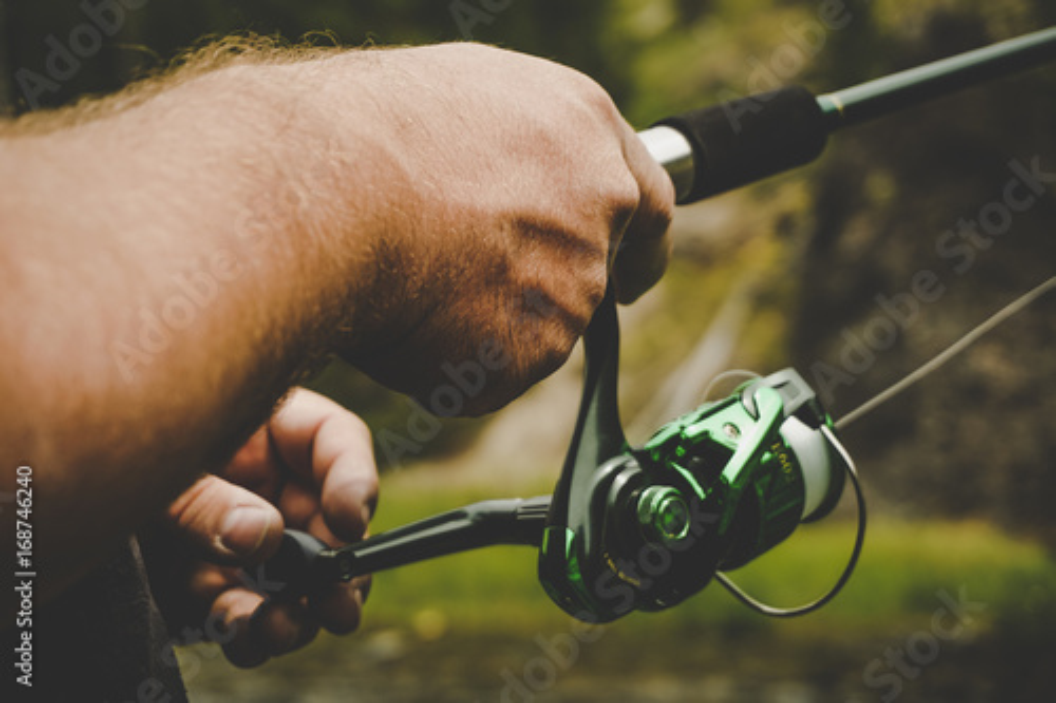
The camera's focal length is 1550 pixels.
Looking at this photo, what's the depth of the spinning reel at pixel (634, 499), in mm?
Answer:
378 mm
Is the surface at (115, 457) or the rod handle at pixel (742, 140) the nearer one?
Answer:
The surface at (115, 457)
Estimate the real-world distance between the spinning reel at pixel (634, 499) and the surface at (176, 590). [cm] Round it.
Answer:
16 cm
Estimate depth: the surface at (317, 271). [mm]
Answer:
306 mm
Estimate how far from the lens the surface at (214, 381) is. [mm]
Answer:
291 mm
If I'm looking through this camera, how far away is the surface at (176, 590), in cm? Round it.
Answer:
46 cm
